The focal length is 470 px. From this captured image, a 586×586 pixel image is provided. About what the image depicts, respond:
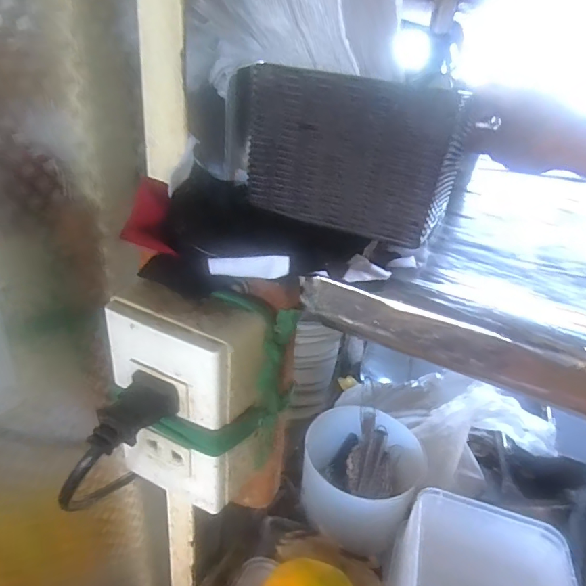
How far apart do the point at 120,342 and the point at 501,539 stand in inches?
18.68

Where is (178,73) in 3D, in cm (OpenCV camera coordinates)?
(-5.6, -10.8, 23.1)

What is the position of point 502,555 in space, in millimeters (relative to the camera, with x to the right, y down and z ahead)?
(224, 281, 503)

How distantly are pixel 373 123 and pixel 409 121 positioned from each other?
18 millimetres

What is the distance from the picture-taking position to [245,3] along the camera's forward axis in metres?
0.256

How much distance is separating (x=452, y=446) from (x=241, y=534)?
0.969 ft

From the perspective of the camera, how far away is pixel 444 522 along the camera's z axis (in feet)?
1.631

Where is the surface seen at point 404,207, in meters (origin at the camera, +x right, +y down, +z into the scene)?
(0.061, -0.047, 0.258)

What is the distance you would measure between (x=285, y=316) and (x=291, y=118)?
11.3cm

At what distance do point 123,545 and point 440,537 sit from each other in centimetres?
32.5

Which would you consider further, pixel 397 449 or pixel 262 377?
pixel 397 449

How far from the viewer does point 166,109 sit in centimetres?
24.2

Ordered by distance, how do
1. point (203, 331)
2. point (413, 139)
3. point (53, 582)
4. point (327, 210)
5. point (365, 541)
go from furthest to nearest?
1. point (365, 541)
2. point (53, 582)
3. point (327, 210)
4. point (413, 139)
5. point (203, 331)

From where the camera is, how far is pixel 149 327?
8.77 inches

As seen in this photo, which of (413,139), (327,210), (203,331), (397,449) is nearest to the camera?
(203,331)

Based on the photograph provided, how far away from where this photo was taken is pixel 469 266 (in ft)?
0.918

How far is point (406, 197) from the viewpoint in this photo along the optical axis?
0.840 feet

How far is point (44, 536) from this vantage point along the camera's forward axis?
46.6cm

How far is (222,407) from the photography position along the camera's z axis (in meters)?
0.231

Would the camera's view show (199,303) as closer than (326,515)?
Yes

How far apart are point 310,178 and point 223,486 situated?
7.15 inches

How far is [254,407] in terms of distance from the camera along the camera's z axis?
0.247m
